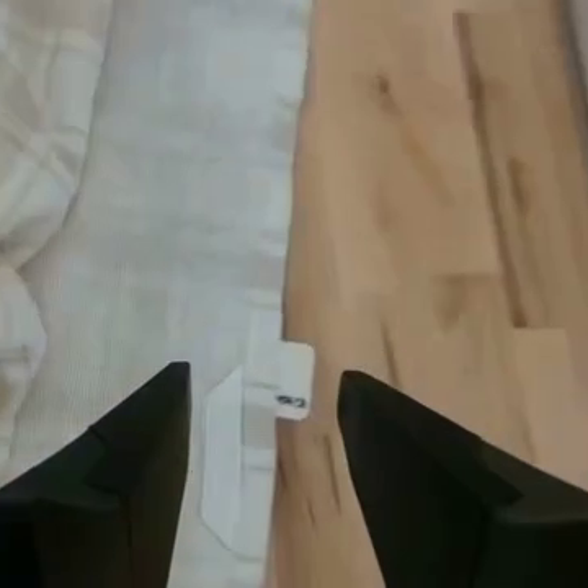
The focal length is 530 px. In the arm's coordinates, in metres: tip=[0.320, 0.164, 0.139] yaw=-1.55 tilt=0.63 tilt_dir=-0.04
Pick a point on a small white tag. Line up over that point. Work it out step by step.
Small white tag: pixel (280, 389)
Spot straight below the gripper: (228, 416)
Offset right in the picture ≈ 0.025 m
Offset up in the picture ≈ 0.013 m
Picture right, in the arm's axes = (cos(yaw), sin(yaw)) = (cos(-1.55), sin(-1.55)) = (0.021, -1.000)
Picture up, in the arm's axes = (-sin(yaw), cos(yaw)) = (1.000, 0.021)
Move = offset right · picture right + offset up · picture up = 0.025 · (0.021, -1.000) + 0.013 · (1.000, 0.021) = (0.014, -0.025) m
Target = tip + move = (0.320, 0.164) + (0.014, -0.025) = (0.334, 0.139) m
Length of the move = √(0.014² + (-0.025)²) = 0.029 m
Lined up already (within 0.02 m)? 0.029 ≥ 0.02, so no
